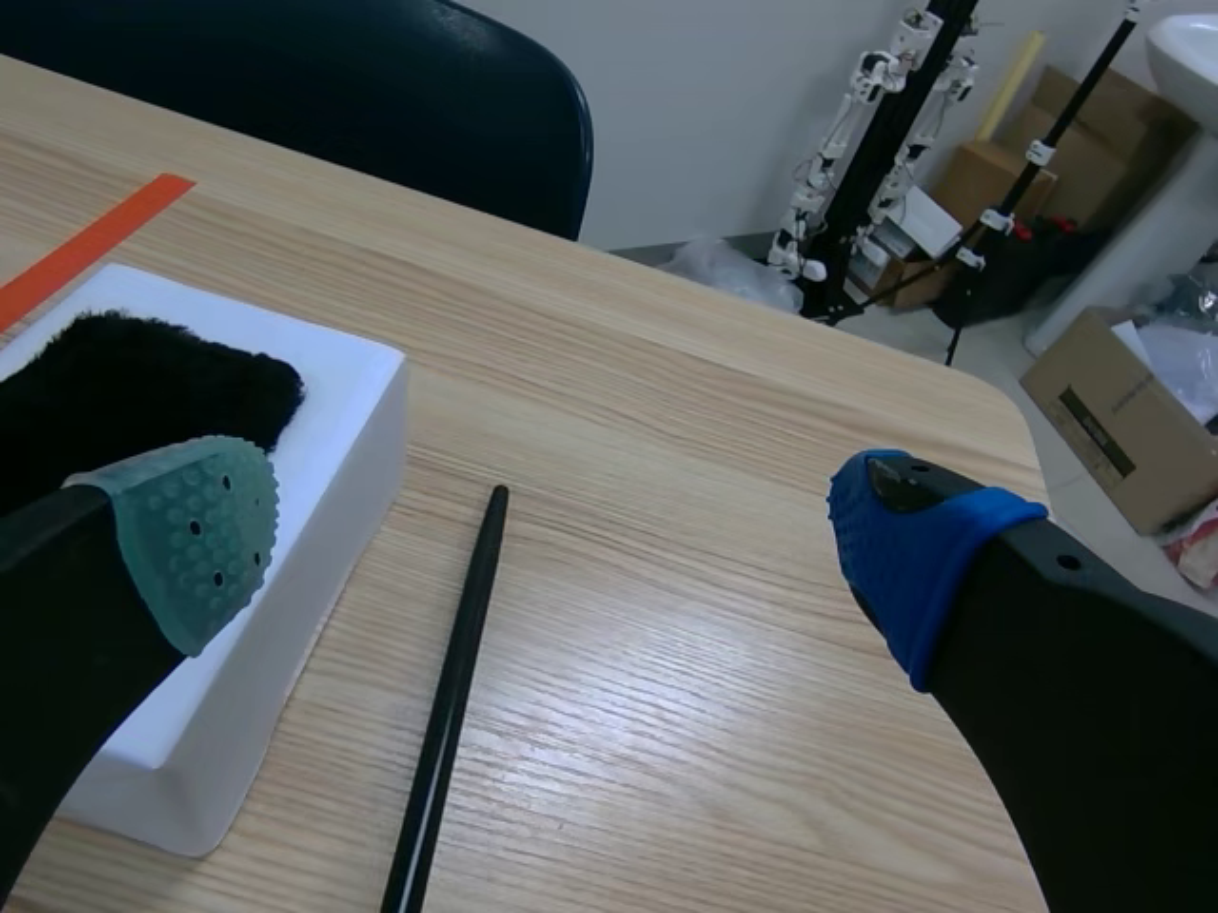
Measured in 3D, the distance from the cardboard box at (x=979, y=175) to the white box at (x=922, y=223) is 20.4 cm.
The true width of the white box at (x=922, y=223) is 14.2 cm.
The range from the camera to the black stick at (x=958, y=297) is 189.7 cm.
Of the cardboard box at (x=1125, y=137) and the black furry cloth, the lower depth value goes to the black furry cloth.
